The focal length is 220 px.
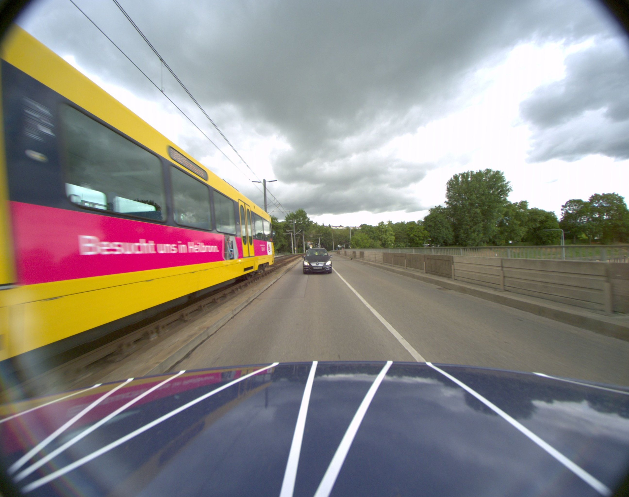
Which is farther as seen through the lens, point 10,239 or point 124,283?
point 124,283

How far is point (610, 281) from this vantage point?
376 cm

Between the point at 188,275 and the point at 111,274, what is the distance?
64.8 inches

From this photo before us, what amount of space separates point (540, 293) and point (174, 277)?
7628mm

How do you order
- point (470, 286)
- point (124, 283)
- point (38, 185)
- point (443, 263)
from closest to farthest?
point (38, 185) → point (124, 283) → point (470, 286) → point (443, 263)

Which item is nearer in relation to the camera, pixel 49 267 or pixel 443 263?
pixel 49 267

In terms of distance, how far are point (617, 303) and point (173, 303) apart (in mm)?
7556

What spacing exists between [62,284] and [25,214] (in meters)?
0.70

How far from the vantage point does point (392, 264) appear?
573 inches

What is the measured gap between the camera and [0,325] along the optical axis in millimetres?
1751

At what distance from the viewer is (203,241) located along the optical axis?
5057 mm

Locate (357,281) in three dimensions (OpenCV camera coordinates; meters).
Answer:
(2.16, 1.55, 11.31)

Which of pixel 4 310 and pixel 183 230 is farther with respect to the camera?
pixel 183 230

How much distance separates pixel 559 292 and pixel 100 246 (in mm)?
7849

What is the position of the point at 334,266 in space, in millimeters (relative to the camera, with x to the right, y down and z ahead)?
(1737, 1428, 20926)

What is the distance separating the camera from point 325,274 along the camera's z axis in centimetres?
1468

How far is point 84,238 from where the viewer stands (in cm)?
244

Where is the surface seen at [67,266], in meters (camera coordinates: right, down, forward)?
(-2.53, 0.16, 2.24)

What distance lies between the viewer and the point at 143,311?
10.6 ft

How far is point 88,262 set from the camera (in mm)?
2464

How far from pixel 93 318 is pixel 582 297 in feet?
25.3

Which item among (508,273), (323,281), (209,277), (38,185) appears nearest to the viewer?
(38,185)

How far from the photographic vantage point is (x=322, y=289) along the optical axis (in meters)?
9.46
